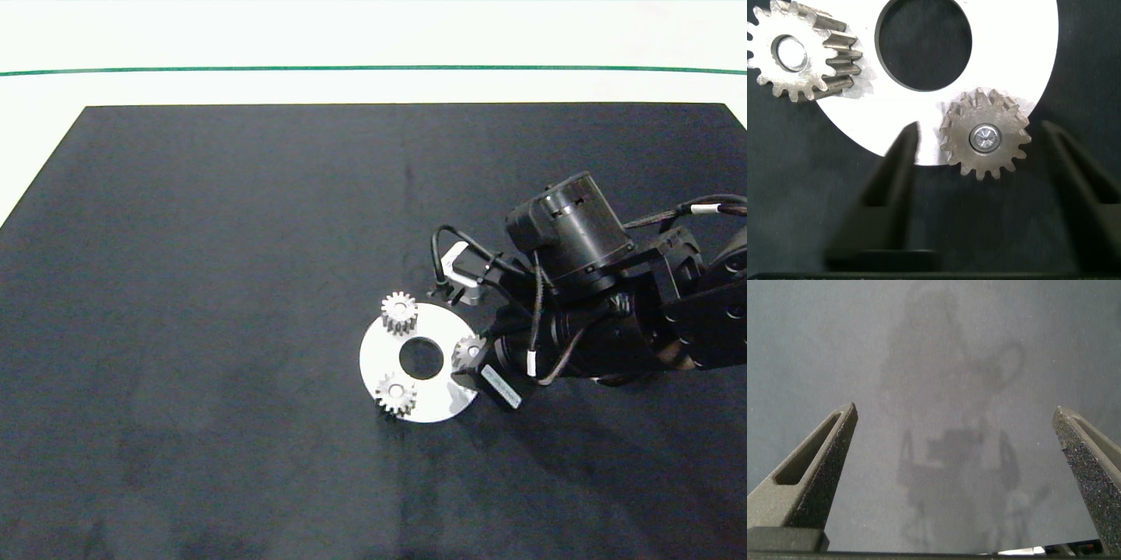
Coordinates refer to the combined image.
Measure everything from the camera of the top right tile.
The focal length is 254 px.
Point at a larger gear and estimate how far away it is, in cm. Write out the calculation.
Location: (986, 136)
Edges: (943, 121), (1019, 145)
Span in pixels = √((1019 − 943)² + (145 − 121)²) = 80 px
Physical span ≈ 3.8 cm
Distance = focal length × physical span / span in pixels = 254 × 3.8 / 80 = 12.1 cm
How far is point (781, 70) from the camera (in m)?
0.112
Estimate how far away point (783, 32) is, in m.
0.108
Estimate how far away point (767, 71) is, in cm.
11.3
